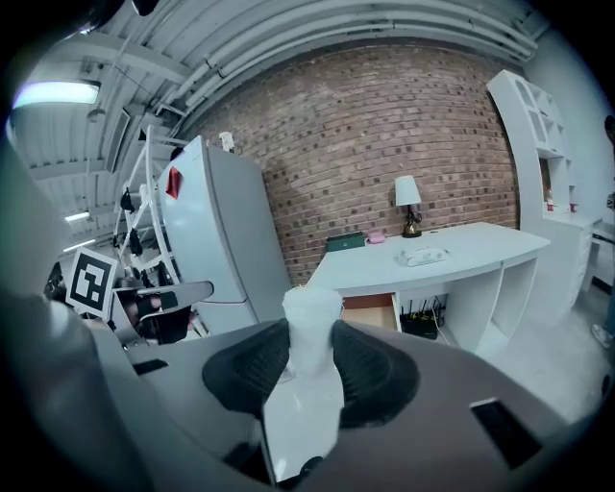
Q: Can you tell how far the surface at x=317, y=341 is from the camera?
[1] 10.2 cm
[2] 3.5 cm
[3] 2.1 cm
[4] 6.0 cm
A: 1
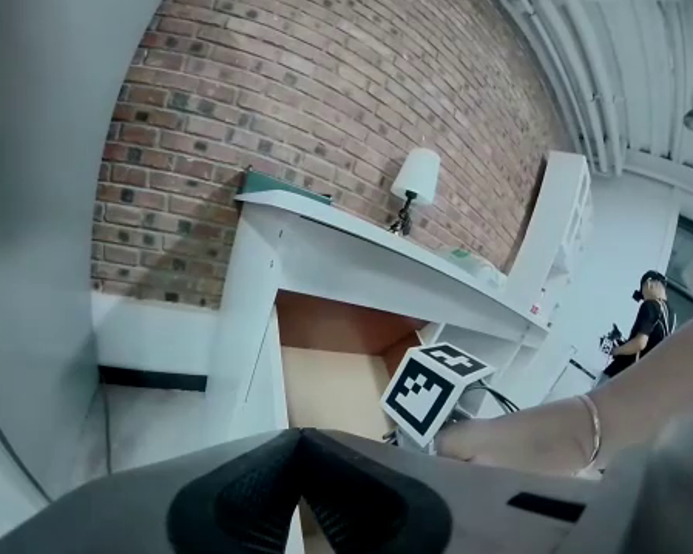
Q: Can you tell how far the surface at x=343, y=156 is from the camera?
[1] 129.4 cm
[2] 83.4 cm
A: 2
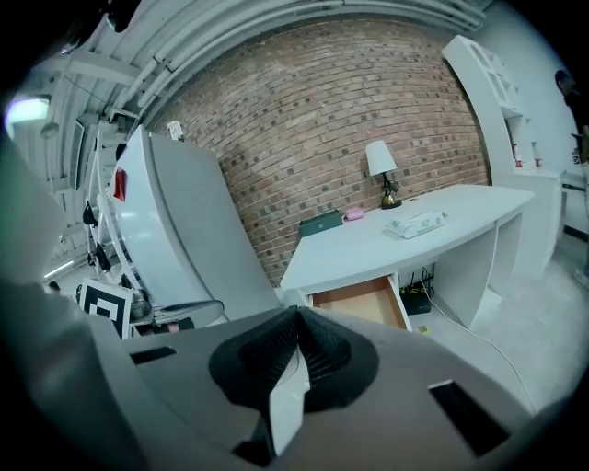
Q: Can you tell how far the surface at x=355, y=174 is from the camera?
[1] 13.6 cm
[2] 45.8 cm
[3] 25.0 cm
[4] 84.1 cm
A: 4
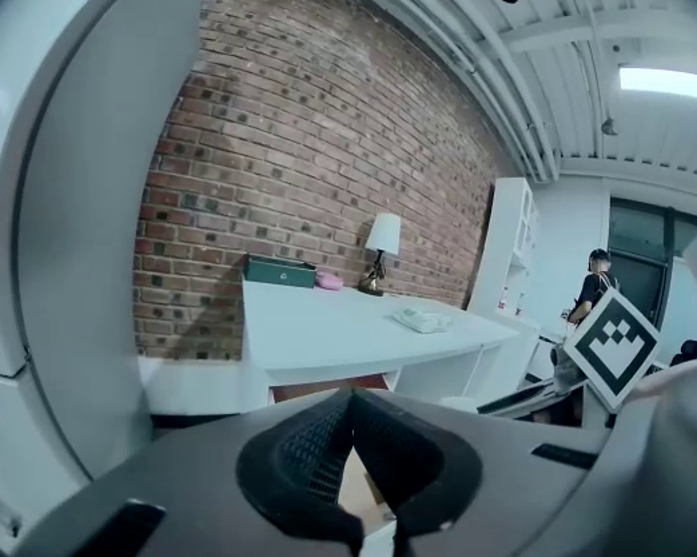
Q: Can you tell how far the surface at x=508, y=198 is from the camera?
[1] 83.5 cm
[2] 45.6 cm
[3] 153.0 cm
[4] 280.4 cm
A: 3
